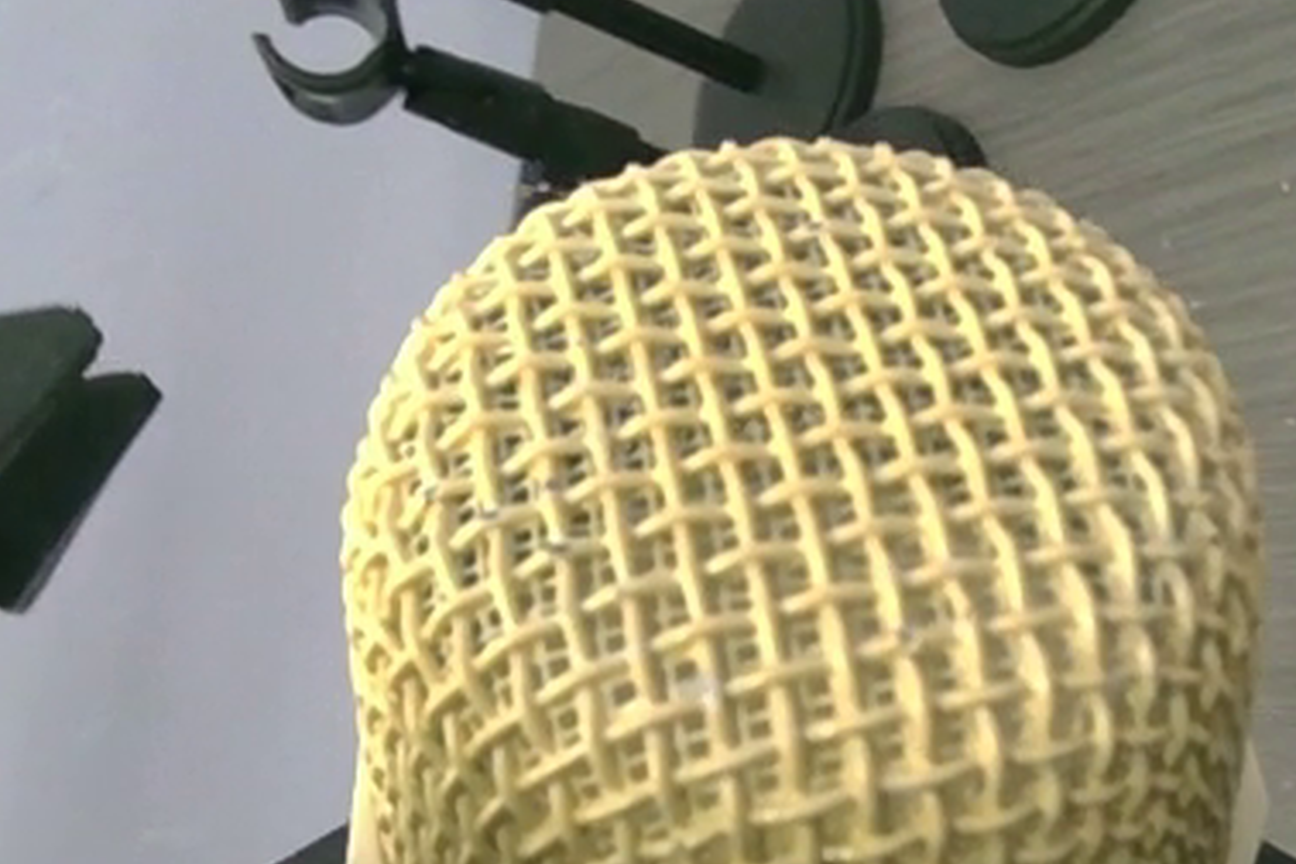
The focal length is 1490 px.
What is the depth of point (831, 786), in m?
0.070
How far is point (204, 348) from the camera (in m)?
0.797
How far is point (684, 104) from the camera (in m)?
0.696
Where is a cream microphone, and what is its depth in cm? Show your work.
Pixel: (804, 512)
Opposite edges: (360, 751), (1244, 740)
Size in pixels = √((1244 - 360)² + (751 - 740)²) = 884 px
Actual size ≈ 4.8 cm
Depth = focal length · actual size / size in pixels = 1490 · 4.8 / 884 = 8.1 cm
